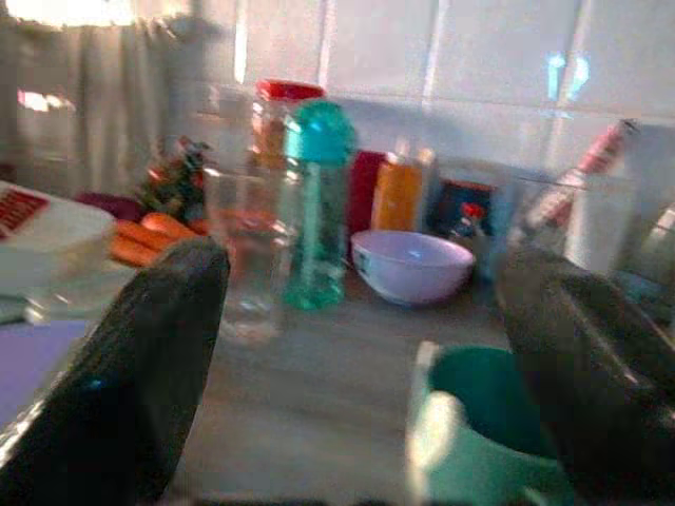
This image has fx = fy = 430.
Is the teal mug positioned on the right or on the left of the bottle, as seen in the image?
Answer: Right.
When the teal mug is moved over to the bottle, does it end up farther from the camera or closer to it?
Answer: Farther.
The bottle @ (320, 147) needs to end up where the bowl @ (435, 266) is; how far left/right, up/down and forward/back should it go by the camera's axes? A rough figure will do.
Answer: Right: 0.12 m; down: 0.12 m; forward: 0.03 m.
